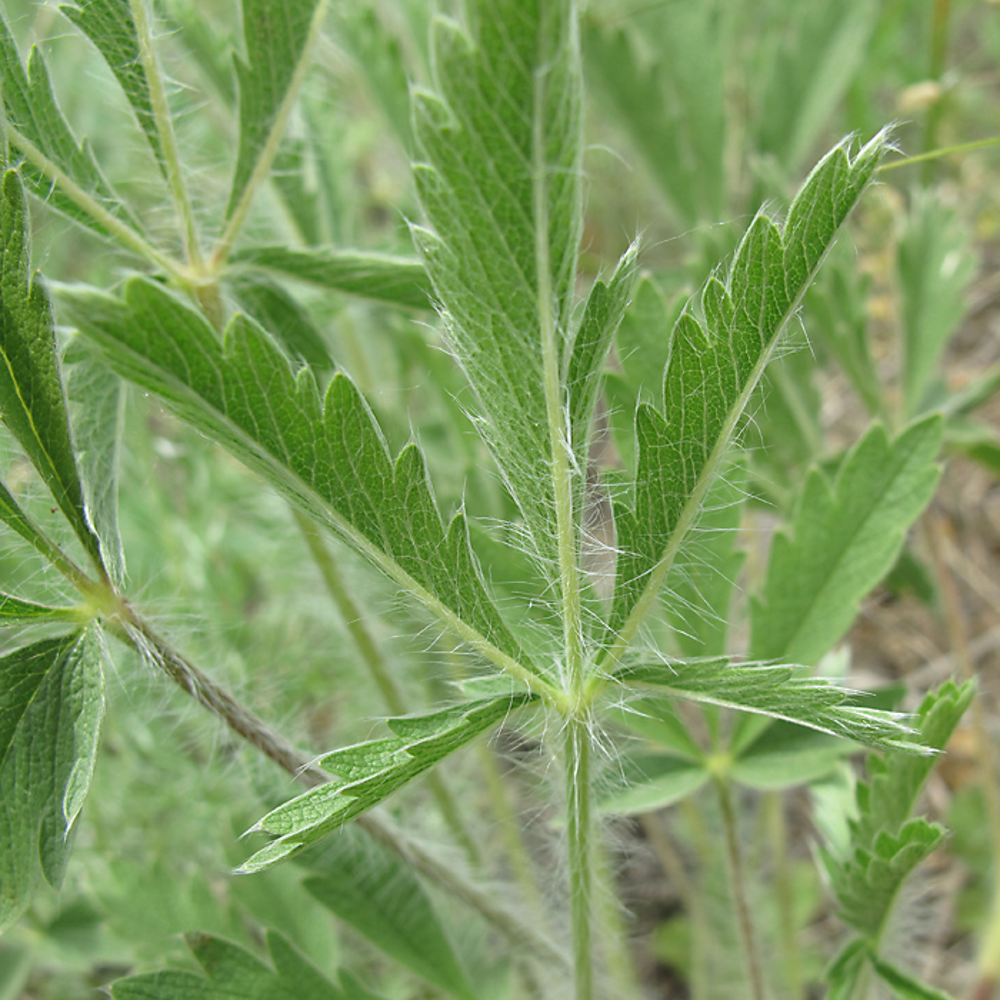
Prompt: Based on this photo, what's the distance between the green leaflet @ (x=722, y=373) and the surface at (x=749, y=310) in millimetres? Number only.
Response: 5

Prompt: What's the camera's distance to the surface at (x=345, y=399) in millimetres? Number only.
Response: 100

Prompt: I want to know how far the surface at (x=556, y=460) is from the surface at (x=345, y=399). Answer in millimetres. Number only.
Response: 15

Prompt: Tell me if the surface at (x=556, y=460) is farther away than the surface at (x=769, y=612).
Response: no

